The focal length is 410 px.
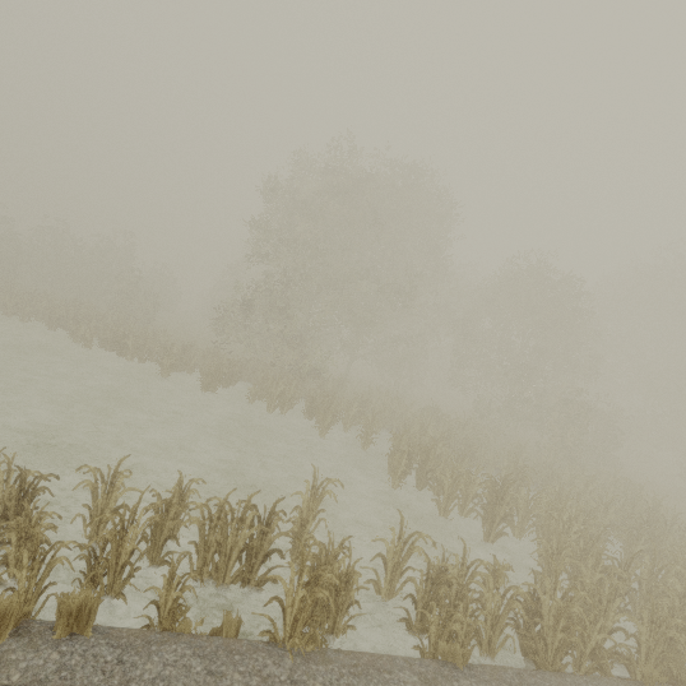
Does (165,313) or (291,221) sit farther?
(165,313)

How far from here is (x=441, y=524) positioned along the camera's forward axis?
12490 mm

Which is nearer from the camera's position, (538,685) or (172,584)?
(172,584)

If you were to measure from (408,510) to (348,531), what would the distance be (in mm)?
2900

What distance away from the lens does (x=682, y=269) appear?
32296 millimetres

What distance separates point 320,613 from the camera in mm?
6866

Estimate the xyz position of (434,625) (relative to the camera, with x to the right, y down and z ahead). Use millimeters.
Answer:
(1417, 4446, 6568)

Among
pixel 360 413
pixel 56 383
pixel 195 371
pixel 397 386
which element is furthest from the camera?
pixel 397 386

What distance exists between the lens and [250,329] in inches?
995

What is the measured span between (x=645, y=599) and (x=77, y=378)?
19630 millimetres

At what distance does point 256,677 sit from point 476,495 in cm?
953

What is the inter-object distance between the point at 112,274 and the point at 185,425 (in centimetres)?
2942

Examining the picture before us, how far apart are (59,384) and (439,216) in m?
22.4

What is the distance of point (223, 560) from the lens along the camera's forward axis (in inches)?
267

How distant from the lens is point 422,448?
45.0 feet

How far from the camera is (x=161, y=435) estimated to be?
521 inches

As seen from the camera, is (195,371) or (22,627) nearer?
(22,627)

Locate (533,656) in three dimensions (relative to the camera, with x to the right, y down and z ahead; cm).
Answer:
(319, 528, 714)

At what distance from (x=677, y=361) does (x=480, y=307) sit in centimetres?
1935

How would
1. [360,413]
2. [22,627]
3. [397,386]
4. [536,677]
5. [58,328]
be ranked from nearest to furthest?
[22,627] < [536,677] < [360,413] < [58,328] < [397,386]

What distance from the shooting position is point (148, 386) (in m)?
18.1

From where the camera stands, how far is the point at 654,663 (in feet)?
24.4
